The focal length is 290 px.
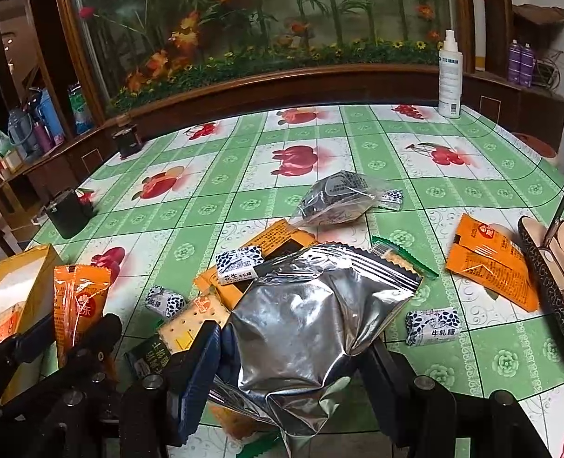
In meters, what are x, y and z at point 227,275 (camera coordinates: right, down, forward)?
(-0.037, 0.031, 0.192)

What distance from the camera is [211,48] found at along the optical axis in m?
1.062

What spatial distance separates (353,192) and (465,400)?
167mm

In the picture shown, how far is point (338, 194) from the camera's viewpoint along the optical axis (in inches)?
8.37

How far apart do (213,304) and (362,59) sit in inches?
48.77

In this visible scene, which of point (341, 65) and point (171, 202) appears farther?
point (341, 65)

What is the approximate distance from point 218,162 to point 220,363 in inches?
13.99

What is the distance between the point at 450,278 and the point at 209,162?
0.359 m

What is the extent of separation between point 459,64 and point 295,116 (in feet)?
1.088

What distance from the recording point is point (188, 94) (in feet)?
3.675

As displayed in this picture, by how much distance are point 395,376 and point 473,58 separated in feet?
4.776

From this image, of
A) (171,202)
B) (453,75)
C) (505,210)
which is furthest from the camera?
(453,75)

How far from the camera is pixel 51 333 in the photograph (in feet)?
0.465

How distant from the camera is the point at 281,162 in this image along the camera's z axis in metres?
0.380

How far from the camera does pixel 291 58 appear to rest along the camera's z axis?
1086 millimetres

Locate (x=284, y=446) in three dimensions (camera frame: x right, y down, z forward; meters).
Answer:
(0.001, 0.121, 0.125)

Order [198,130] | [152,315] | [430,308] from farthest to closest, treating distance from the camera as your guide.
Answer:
1. [198,130]
2. [152,315]
3. [430,308]

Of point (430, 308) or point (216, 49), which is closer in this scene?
point (430, 308)

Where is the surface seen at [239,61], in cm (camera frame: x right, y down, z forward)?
(-19.0, -75.4, 111.4)

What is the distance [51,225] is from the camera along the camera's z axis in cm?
38.0

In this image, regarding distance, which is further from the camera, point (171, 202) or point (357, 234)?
point (171, 202)

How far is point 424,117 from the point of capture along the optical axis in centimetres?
45.4

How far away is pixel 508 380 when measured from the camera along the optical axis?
0.393ft
